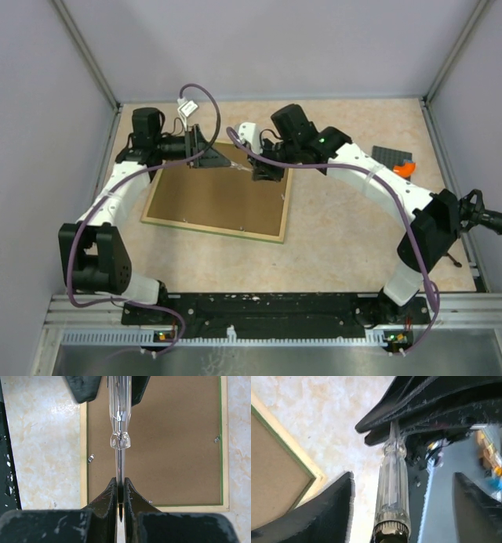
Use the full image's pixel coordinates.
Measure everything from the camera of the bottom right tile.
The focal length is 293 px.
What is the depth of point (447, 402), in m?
0.188
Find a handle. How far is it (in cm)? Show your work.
Location: (393, 489)
Endpoints: (377, 489), (408, 489)
Apparent span = 408 − 377 = 31 px
Physical span ≈ 1.5 cm
Depth = focal length × physical span ÷ apparent span = 293 × 1.5 ÷ 31 = 14.2 cm
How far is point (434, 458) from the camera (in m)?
0.745
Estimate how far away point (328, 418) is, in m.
0.479
